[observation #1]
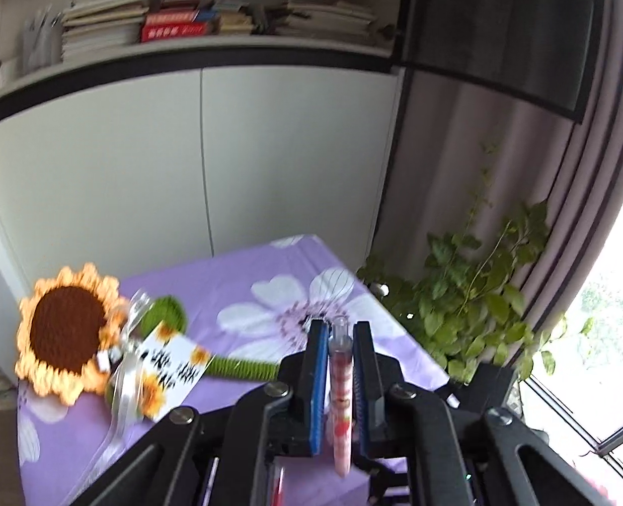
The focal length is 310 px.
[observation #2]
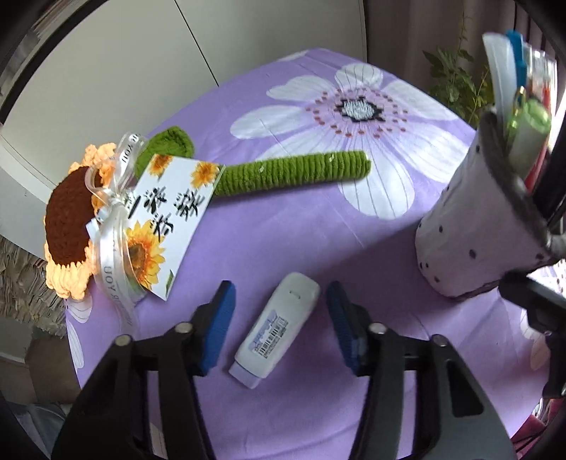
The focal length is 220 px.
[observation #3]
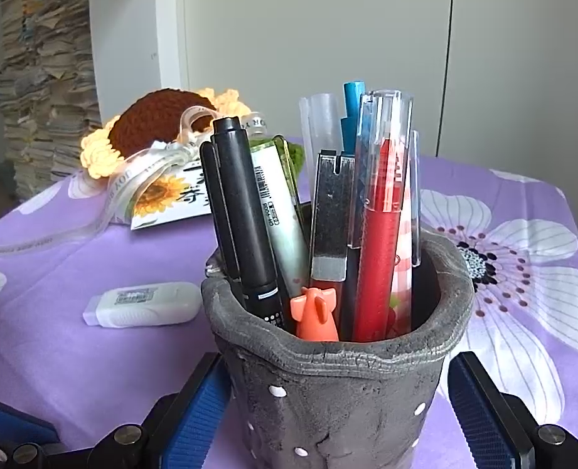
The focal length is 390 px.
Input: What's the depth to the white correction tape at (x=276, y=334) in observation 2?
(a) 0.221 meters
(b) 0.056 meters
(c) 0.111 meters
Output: c
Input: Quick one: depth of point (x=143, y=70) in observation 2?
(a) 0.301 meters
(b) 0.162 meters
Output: a
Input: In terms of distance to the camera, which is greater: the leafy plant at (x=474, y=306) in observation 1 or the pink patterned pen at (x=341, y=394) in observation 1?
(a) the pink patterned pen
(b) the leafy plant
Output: b
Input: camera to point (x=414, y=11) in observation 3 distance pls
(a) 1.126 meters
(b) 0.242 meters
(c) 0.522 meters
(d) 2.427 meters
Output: c
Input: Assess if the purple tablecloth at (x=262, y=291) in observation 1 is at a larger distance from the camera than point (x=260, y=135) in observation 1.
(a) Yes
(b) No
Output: b
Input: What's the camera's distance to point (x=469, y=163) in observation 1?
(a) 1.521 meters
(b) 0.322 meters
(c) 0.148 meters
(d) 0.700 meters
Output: d
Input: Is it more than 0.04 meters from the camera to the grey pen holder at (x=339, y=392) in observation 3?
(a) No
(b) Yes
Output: b
